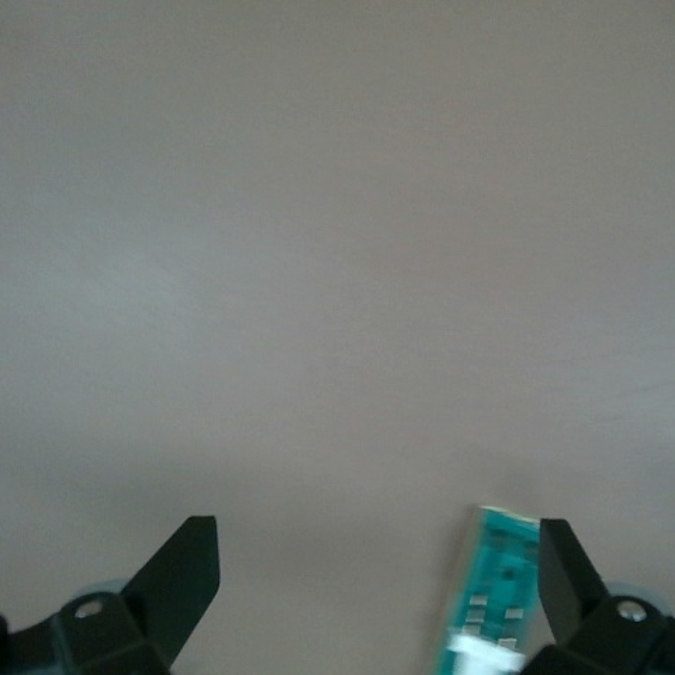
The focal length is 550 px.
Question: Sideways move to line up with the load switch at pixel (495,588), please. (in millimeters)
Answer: Centering the tool tip on the load switch at pixel (495,588) calls for a sideways translation of 59 millimeters to the right.

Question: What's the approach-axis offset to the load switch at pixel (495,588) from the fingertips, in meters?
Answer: In the gripper's forward direction, the gap from the tips to the load switch at pixel (495,588) measures 0.148 meters.

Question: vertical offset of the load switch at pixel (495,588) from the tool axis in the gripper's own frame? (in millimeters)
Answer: For the arm to point straight at the load switch at pixel (495,588), its up/down shift in the gripper frame is 96 millimeters down.

